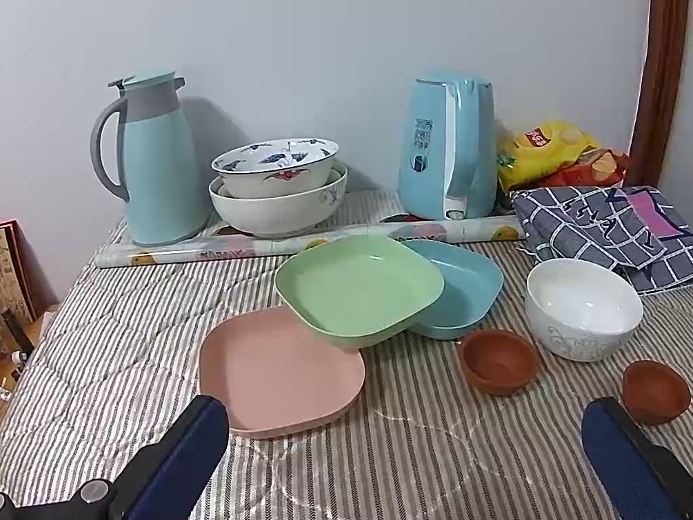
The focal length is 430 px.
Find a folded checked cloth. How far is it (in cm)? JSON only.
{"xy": [614, 234], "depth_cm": 53.3}
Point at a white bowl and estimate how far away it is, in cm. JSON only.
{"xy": [583, 307], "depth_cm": 43.4}
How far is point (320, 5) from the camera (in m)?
0.540
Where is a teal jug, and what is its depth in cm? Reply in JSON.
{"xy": [155, 158], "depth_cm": 48.4}
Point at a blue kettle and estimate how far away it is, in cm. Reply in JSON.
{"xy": [452, 148], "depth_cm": 53.7}
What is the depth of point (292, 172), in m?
0.498
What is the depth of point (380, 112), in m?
0.652
